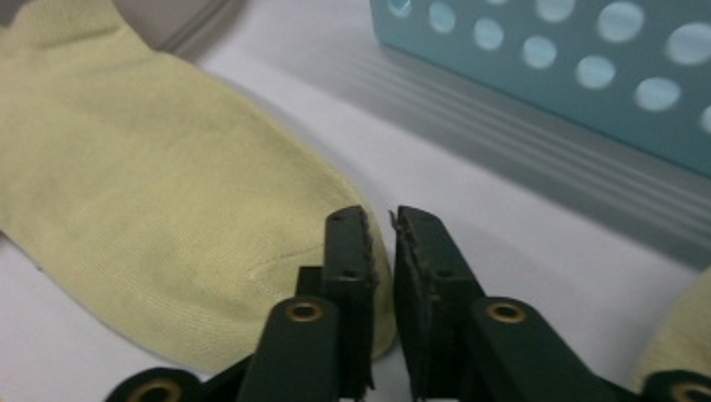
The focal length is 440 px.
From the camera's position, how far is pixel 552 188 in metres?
0.124

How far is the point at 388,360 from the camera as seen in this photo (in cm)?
9.4

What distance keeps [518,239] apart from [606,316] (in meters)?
0.027

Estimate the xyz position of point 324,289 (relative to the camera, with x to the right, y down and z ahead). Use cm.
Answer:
(-0.5, 1.5, 7.1)

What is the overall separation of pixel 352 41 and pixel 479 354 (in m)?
0.131

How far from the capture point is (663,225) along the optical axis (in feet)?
0.378

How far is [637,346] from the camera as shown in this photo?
101 millimetres

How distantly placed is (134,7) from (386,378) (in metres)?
0.182

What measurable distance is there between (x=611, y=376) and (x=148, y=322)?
112 millimetres

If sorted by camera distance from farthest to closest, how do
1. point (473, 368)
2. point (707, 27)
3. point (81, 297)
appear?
point (81, 297)
point (707, 27)
point (473, 368)

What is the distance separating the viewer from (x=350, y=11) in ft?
0.562

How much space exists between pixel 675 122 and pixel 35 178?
0.182 meters

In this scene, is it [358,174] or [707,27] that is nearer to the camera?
[707,27]

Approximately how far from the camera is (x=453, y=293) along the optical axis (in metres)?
0.071

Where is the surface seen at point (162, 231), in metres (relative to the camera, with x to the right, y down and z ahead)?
(-0.055, 0.009, 0.122)

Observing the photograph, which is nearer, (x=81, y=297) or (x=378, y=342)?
(x=378, y=342)

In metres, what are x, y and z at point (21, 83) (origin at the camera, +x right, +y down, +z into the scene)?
(-0.118, -0.041, 0.151)

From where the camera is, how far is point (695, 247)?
11.1 cm

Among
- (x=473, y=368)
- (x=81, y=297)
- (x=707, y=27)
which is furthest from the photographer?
(x=81, y=297)

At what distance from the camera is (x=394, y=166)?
0.133m

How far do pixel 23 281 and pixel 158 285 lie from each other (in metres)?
0.047

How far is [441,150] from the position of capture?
13.5 cm
